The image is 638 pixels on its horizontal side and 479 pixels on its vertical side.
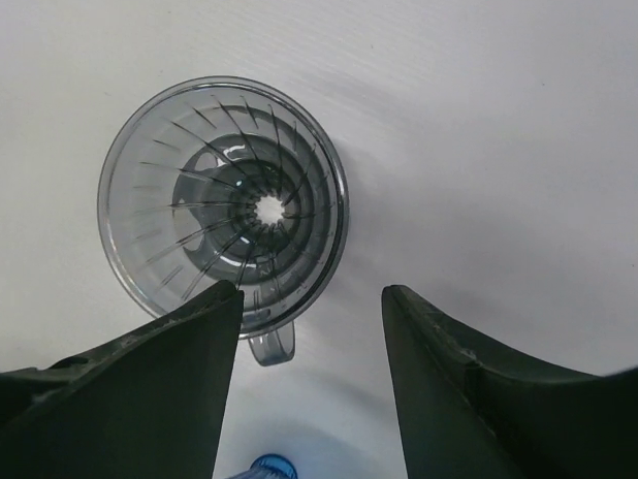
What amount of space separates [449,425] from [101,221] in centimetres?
15.4

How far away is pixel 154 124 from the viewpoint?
0.169m

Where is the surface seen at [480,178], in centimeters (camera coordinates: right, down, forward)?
(9.1, -3.5, 22.8)

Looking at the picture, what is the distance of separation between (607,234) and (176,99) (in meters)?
0.232

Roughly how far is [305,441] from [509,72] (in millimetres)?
248

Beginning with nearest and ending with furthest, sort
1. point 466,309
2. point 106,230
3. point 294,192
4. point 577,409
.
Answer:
point 577,409
point 106,230
point 294,192
point 466,309

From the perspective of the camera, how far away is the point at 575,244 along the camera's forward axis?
8.82 inches

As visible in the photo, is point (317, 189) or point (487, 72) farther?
point (487, 72)

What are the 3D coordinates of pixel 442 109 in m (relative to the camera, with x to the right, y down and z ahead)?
(0.069, -0.073, 0.227)

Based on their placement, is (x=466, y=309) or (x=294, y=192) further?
(x=466, y=309)

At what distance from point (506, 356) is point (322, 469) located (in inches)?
8.47

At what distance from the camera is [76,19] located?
24.9 cm

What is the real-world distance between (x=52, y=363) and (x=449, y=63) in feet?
1.036

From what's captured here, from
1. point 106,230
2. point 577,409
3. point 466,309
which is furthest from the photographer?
point 466,309

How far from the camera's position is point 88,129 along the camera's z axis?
254mm

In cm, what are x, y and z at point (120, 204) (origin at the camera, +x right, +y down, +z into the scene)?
(-8.6, -1.5, 17.4)

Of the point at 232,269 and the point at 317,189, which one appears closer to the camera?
the point at 317,189

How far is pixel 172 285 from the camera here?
18.4 cm

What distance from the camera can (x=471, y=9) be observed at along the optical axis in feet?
0.726

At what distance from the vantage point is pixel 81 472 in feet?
0.181

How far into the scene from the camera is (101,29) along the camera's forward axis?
24.8cm

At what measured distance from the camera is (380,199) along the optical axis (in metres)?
0.235

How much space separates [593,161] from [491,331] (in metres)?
0.109
